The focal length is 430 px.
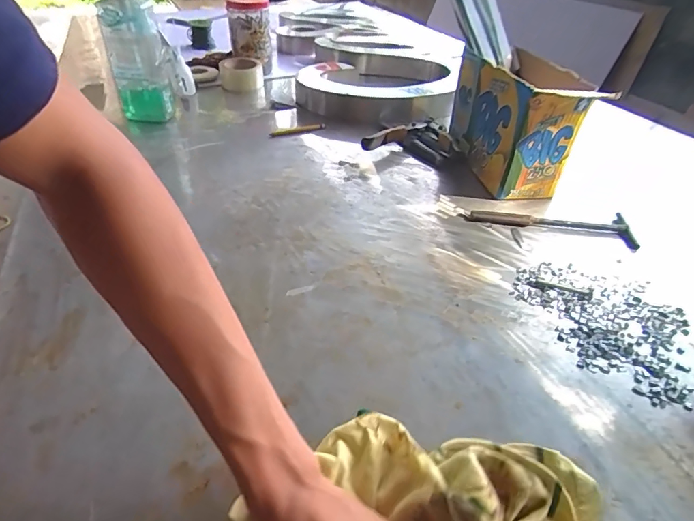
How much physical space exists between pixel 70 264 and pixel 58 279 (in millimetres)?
27

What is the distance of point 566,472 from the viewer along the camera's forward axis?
33.7 cm

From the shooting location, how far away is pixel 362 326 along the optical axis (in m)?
0.468

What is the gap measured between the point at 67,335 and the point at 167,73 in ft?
1.984

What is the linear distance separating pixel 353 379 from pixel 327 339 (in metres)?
0.055

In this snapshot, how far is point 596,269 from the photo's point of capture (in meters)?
0.556

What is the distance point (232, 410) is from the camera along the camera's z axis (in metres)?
0.269

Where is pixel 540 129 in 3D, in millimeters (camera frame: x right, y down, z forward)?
(275, -185, 617)

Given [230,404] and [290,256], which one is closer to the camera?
[230,404]

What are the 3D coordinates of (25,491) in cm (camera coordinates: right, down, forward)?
(-24.3, 17.4, 32.8)

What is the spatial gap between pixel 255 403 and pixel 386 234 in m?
0.376

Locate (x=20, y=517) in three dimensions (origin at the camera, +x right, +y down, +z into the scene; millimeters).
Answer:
(-236, 185, 314)

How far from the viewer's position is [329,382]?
16.57 inches

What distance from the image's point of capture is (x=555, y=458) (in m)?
0.344

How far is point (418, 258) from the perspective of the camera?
571 millimetres

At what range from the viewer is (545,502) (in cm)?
31.3

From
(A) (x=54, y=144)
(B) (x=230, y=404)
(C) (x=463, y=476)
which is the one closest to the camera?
(A) (x=54, y=144)

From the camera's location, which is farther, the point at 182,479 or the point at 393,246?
the point at 393,246

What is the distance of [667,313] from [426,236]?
0.294 metres

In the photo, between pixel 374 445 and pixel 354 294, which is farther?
pixel 354 294

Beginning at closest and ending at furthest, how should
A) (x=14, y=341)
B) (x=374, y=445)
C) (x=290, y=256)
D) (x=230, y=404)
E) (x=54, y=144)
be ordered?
(x=54, y=144) → (x=230, y=404) → (x=374, y=445) → (x=14, y=341) → (x=290, y=256)

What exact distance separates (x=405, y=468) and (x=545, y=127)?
1.680 ft

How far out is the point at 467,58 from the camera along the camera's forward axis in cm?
74.6
